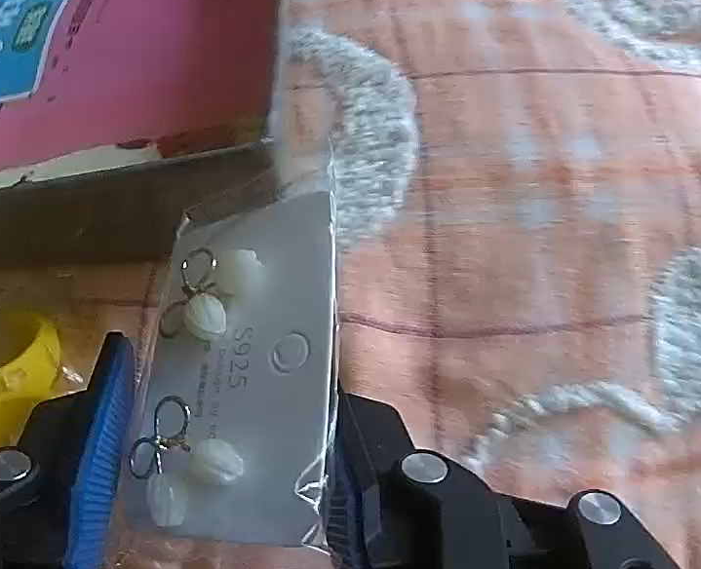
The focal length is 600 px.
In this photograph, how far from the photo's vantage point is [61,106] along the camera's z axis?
7.30 inches

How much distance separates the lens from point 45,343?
13.7cm

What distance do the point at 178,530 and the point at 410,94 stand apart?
0.464 ft

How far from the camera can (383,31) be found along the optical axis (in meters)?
0.191

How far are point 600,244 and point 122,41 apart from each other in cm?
17.8

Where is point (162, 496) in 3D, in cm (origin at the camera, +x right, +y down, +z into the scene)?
(-2.8, 3.4, 8.6)

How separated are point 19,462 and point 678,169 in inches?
7.10

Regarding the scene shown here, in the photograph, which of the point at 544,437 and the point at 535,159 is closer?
the point at 544,437

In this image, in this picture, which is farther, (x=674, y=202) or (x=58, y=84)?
(x=58, y=84)

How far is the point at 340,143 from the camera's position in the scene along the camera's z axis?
0.172m

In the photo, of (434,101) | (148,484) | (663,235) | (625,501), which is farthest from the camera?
(434,101)

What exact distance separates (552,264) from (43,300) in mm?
141

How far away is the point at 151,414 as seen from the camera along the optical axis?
0.097m

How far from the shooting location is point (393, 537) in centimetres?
7.4

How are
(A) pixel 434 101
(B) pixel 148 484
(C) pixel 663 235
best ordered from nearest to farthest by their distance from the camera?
(B) pixel 148 484, (C) pixel 663 235, (A) pixel 434 101

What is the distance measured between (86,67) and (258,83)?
0.070 metres

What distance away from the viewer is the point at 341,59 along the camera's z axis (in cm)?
18.6

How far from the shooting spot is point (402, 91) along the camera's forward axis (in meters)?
0.179

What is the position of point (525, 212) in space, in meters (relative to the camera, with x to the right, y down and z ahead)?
(0.048, -0.018, 0.158)

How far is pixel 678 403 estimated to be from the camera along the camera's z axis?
0.444ft

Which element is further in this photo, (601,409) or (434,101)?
(434,101)

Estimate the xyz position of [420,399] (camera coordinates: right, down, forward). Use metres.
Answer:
(0.017, 0.027, 0.141)

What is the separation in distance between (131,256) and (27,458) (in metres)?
0.091
